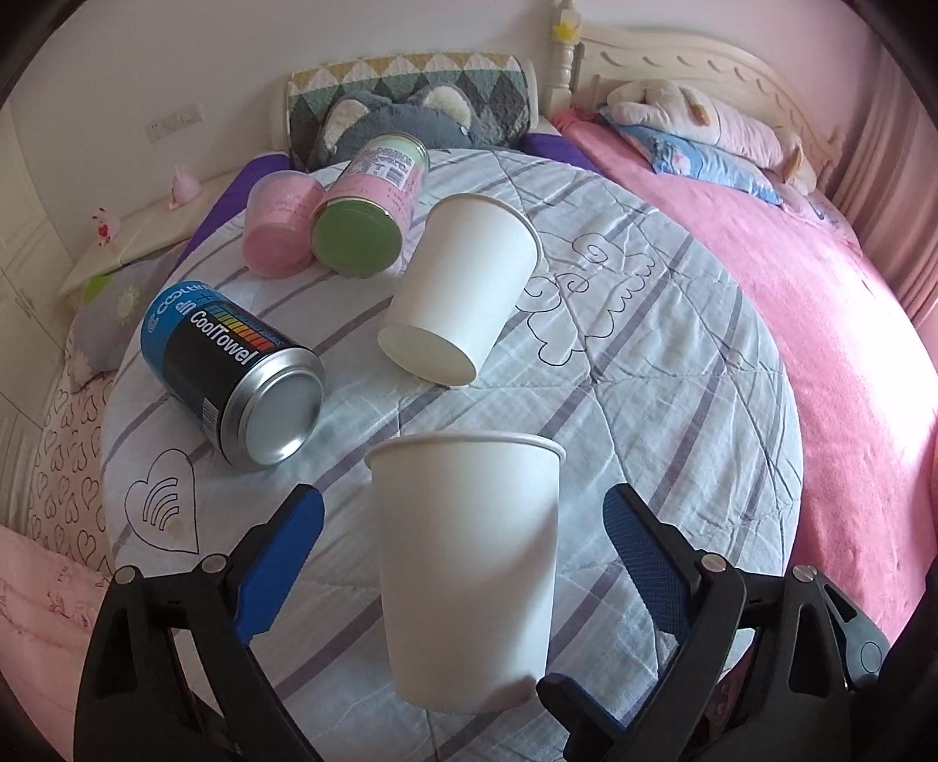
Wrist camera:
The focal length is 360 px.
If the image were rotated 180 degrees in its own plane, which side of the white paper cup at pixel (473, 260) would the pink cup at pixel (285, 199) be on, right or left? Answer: right
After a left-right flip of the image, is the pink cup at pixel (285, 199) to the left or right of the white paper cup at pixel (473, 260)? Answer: right
